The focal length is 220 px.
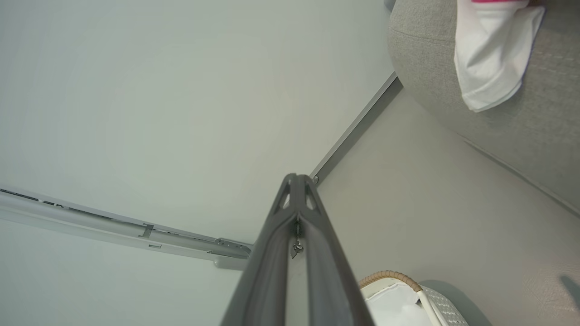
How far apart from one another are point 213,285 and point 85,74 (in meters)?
0.682

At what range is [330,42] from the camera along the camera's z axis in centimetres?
56.1

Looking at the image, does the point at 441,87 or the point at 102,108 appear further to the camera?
the point at 102,108

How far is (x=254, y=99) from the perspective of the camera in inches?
24.00

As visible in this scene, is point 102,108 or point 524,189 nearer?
point 524,189

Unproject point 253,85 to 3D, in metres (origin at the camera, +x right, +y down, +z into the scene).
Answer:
(-0.094, -0.201, 0.588)

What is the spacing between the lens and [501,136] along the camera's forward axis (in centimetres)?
21.9

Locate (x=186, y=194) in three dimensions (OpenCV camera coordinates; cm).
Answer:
(-34.3, 10.8, 74.6)

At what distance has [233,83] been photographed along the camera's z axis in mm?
576

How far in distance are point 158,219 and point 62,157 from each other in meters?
0.334

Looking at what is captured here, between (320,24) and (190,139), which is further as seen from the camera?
(190,139)

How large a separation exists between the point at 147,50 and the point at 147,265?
1.936ft

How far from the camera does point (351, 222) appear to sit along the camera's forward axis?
2.164 ft

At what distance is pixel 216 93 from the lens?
0.581m

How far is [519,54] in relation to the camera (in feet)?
0.501

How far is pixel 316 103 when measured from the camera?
2.130ft

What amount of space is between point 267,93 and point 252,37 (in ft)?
0.454

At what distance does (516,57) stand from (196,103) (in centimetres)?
60.1

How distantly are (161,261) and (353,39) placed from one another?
847 mm

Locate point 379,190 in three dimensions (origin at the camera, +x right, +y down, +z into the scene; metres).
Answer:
(0.253, 0.079, 0.621)

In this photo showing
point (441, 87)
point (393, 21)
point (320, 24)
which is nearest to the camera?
point (441, 87)

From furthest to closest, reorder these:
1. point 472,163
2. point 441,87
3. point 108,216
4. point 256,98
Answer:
point 108,216
point 256,98
point 472,163
point 441,87

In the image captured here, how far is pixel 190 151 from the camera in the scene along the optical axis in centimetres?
66.0
